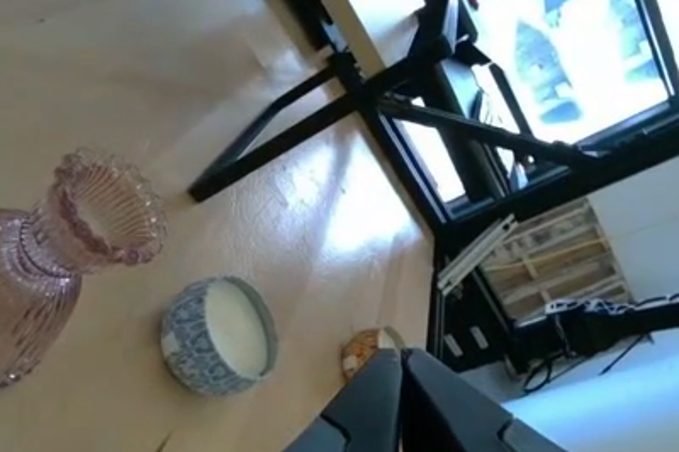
[INFO] gripper advance needed to reach the blue-patterned cup holder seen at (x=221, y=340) (cm): 14.8
[INFO] the blue-patterned cup holder left-right offset from the gripper axis (cm; use signs: + is right): -7.2
